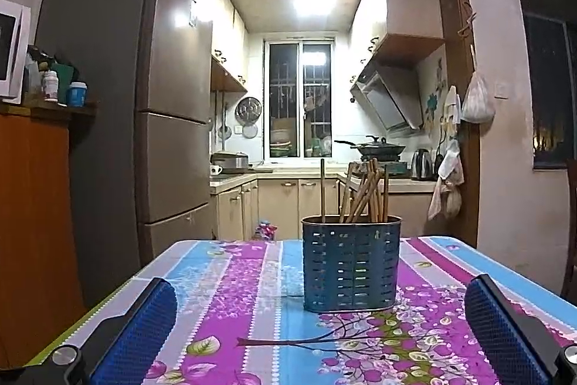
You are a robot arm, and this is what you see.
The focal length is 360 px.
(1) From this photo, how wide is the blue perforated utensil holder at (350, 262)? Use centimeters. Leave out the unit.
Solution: 14.1
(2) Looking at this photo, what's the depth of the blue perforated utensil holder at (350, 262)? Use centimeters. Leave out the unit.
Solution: 51.5
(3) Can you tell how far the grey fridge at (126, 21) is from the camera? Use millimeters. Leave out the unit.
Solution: 1003
